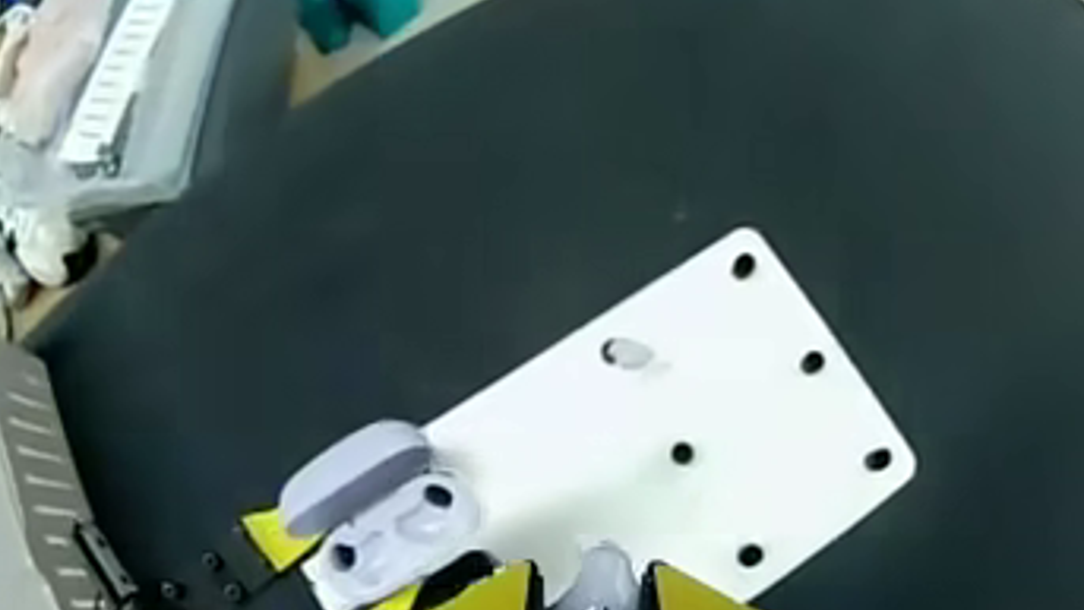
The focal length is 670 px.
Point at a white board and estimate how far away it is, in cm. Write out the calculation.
Pixel: (564, 447)
Edges: (587, 327), (757, 594)
Size in pixels = sqrt((757 - 587)**2 + (594 - 327)**2) = 317 px
Actual size ~ 15.9 cm
Depth = focal length * actual size / size in pixels = 670 * 15.9 / 317 = 33.6 cm
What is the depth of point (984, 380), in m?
0.327
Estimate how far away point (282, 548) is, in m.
0.172
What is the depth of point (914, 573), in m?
0.303
